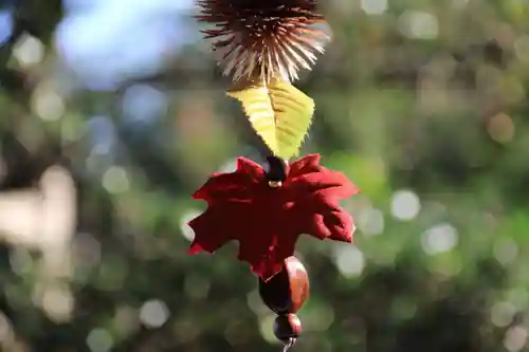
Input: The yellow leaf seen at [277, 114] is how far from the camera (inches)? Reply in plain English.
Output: 17.1 inches.
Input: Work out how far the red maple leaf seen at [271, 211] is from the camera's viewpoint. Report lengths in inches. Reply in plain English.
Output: Close to 17.9 inches.
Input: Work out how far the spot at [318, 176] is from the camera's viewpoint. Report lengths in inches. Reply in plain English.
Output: It's roughly 18.3 inches from the lens.
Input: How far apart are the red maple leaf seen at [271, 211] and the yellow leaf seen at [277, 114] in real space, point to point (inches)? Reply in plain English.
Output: About 1.8 inches, straight-line.
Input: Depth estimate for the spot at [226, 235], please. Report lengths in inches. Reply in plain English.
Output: It's 17.8 inches away.
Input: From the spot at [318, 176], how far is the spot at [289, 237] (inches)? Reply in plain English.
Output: They're about 1.2 inches apart.
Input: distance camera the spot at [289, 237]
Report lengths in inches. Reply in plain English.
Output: It's roughly 17.7 inches from the lens.
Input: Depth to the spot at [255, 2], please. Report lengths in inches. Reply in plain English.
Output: 18.0 inches.
